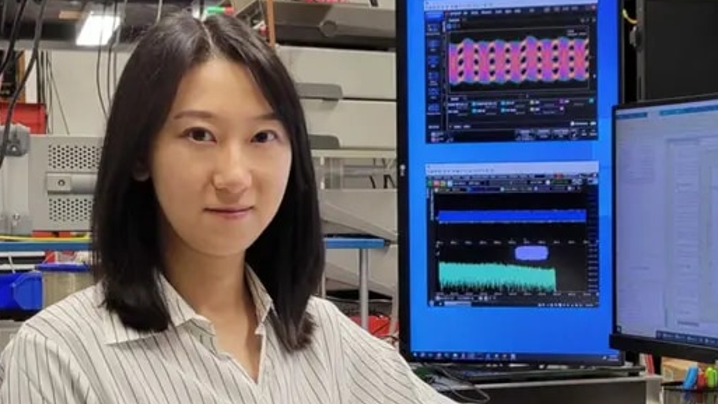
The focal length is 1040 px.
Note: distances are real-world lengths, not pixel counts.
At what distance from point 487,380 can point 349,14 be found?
745 millimetres

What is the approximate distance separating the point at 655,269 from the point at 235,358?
64 centimetres

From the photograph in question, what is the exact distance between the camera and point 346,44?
2.03 meters

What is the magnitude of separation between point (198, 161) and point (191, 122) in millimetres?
41

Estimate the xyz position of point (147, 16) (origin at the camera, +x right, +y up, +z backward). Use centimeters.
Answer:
(-55, 48, -277)

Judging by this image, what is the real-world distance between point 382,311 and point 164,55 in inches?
45.1

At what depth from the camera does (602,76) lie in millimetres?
1676

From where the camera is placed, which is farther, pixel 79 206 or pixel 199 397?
pixel 79 206

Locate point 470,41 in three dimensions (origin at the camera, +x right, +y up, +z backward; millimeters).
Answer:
(185, 264, -1722)

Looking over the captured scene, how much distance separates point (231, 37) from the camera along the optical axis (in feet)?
3.59

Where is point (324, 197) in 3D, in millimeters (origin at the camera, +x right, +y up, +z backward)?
(-62, 7, -1852)

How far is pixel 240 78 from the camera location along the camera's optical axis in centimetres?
108

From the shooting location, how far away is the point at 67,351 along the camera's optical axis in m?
1.00

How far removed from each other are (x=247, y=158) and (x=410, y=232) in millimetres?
693

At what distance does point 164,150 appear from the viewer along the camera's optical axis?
106 centimetres

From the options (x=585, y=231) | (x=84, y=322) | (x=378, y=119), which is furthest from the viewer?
(x=378, y=119)

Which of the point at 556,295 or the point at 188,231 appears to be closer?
the point at 188,231

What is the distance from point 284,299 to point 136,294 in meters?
0.20

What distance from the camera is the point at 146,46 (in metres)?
1.09

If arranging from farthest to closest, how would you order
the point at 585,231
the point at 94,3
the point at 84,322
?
the point at 94,3 > the point at 585,231 > the point at 84,322

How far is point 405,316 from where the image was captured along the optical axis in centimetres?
174

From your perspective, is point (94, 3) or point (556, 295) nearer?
point (556, 295)

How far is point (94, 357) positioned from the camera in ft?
3.34
